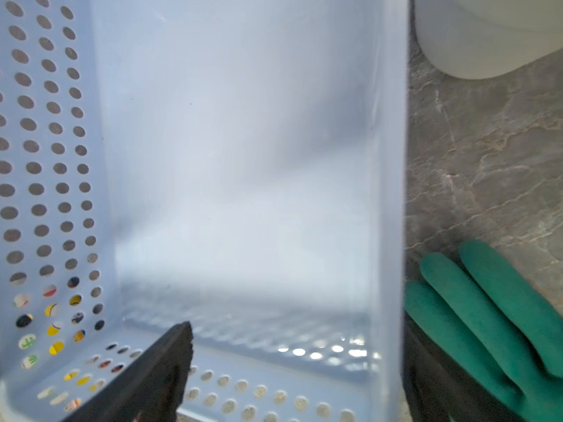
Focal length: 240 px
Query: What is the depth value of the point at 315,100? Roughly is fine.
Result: I'd say 14 centimetres.
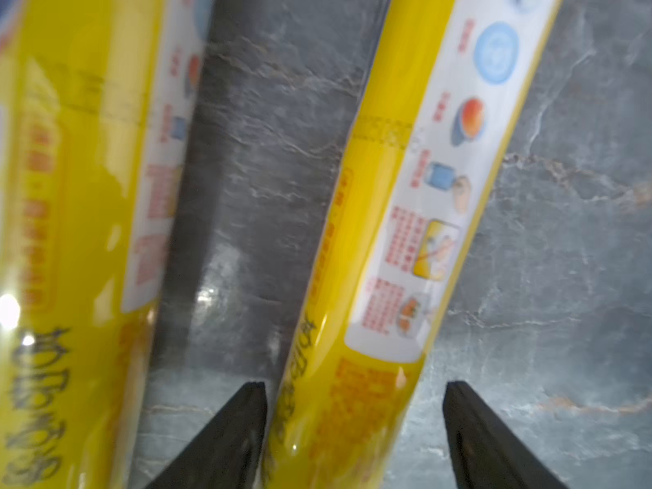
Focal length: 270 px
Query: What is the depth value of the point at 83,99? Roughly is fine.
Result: I'd say 5 centimetres.
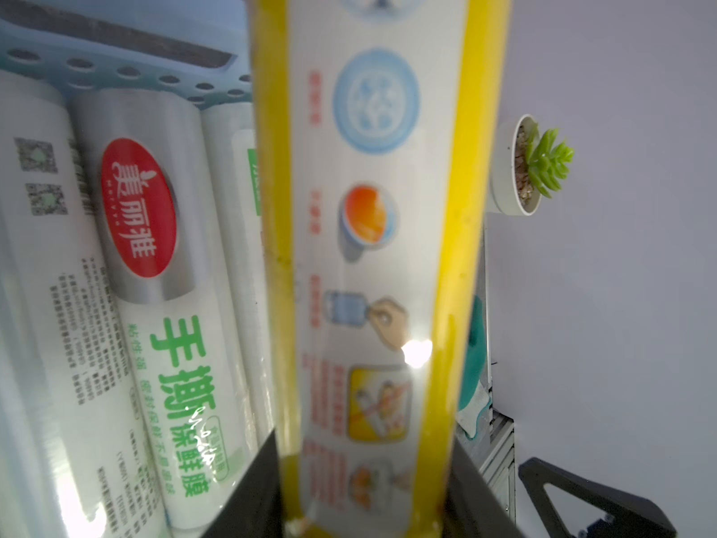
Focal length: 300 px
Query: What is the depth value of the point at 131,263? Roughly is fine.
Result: I'd say 12 centimetres.
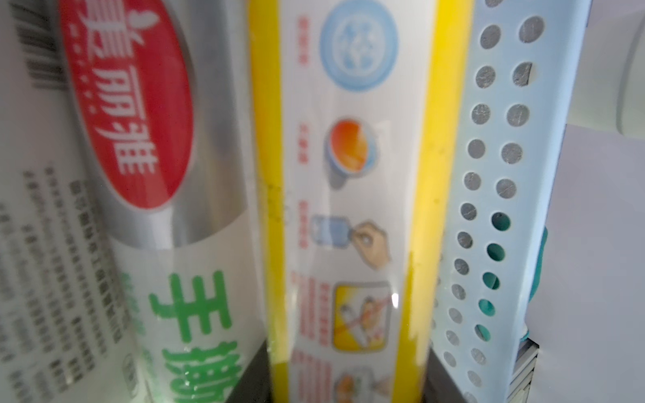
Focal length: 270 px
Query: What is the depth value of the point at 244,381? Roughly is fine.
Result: I'd say 7 centimetres.
